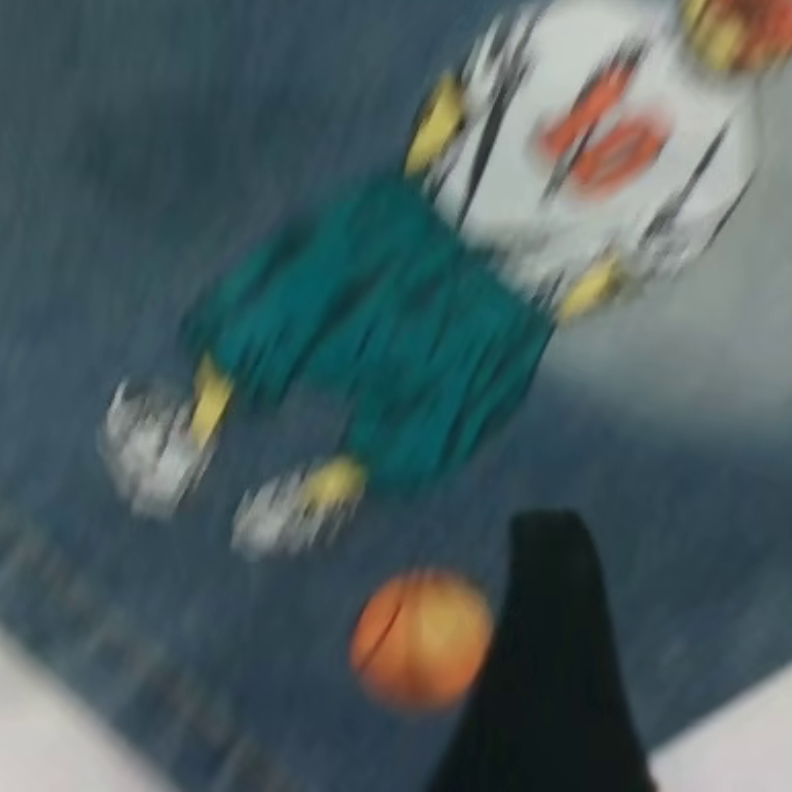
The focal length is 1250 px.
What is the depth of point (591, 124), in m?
0.211
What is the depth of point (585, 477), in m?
0.220
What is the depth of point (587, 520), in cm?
22.1
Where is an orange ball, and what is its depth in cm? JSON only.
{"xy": [423, 632], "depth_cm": 22.2}
